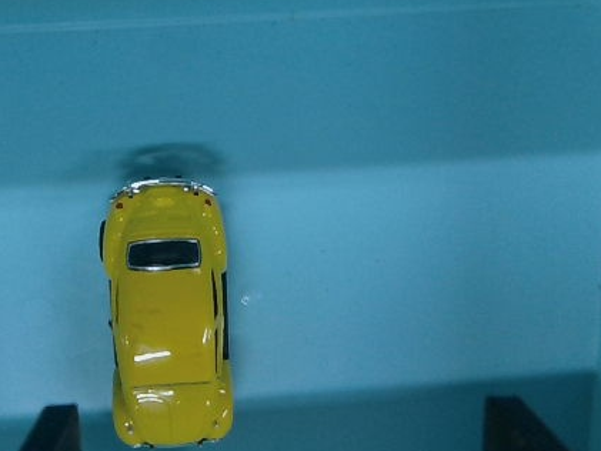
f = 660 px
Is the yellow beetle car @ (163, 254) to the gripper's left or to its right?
left
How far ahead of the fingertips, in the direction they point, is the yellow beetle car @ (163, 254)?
~2.7 in
